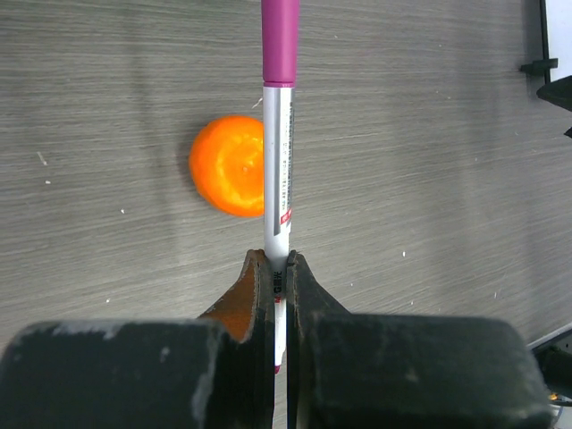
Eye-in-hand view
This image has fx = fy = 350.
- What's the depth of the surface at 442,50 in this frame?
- Roughly 0.431 m from the viewpoint.
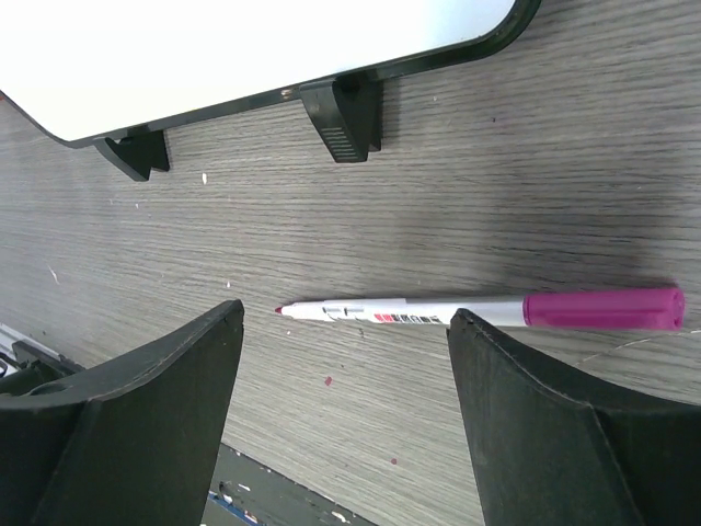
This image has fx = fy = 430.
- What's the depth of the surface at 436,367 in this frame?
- Roughly 0.182 m from the viewpoint.
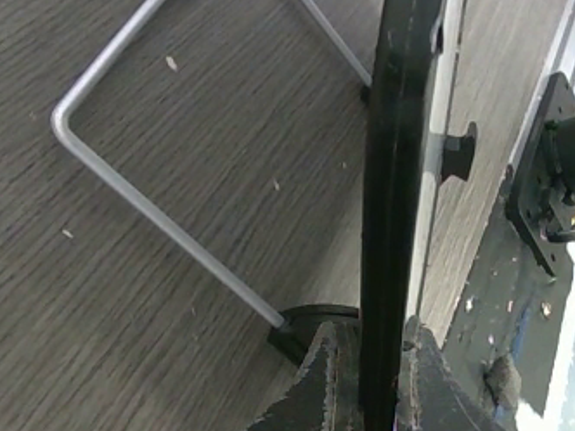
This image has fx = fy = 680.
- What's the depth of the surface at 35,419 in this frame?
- Roughly 0.193 m from the viewpoint.
